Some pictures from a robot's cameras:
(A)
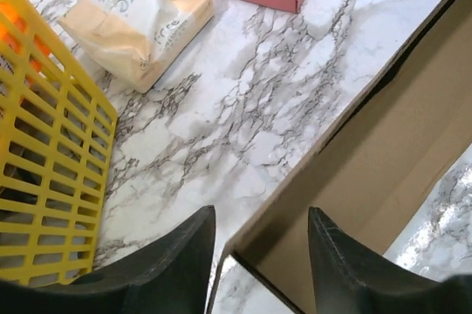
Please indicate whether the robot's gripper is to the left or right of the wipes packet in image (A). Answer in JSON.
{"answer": "right"}
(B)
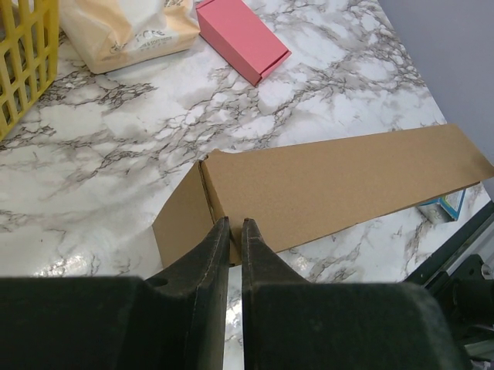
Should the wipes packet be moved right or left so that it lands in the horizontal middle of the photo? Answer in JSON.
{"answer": "right"}
